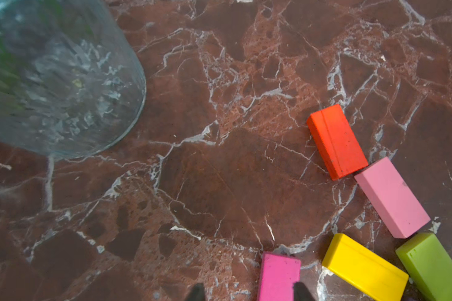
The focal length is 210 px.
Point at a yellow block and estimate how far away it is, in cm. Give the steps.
Location: (349, 260)
Endpoints: (356, 287), (377, 254)
Size in the image = √((377 − 356)² + (287 − 254)²) = 39 px
Real size ≈ 2.9 cm
Distance from the camera = focal length × real size ÷ size in the image = 210 × 2.9 ÷ 39 = 15.6 cm
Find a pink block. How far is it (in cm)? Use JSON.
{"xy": [398, 207], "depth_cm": 17.2}
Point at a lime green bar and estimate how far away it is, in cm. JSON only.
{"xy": [441, 283], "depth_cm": 16.1}
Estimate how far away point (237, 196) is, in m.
0.183
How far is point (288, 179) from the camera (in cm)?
18.9
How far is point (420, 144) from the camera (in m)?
0.201
